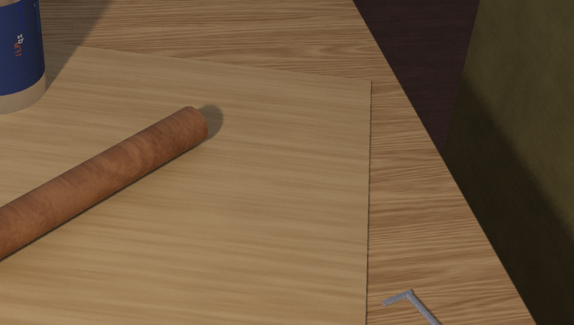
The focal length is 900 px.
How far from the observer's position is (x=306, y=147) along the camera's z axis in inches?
23.68

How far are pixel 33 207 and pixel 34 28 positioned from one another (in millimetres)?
145

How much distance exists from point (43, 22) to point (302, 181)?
268 millimetres

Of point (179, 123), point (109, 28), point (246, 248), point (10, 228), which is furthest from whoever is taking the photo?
point (109, 28)

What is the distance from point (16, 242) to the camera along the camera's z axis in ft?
1.607

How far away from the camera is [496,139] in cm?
101.2

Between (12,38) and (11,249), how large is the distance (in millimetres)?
152

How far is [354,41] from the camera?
0.720 metres

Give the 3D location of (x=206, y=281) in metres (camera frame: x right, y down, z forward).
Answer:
(-0.044, 0.066, 0.498)

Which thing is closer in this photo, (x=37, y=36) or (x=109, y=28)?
(x=37, y=36)

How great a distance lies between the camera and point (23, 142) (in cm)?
58.0

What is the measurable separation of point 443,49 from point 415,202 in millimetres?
1774

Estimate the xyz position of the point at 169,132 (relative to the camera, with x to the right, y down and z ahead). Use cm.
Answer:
(-7.3, -1.9, 56.2)

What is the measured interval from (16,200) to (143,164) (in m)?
0.081

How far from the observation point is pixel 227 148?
59.3cm

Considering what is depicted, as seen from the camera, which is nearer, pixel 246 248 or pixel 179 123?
pixel 246 248

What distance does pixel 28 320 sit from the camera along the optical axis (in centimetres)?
46.5

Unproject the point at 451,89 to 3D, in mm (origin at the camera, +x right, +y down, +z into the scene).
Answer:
(393, -173, 2142)

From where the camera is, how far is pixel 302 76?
670 mm

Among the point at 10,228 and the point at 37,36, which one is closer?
the point at 10,228

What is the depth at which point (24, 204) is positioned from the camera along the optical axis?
496 mm

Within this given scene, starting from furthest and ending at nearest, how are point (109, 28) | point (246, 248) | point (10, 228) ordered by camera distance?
1. point (109, 28)
2. point (246, 248)
3. point (10, 228)
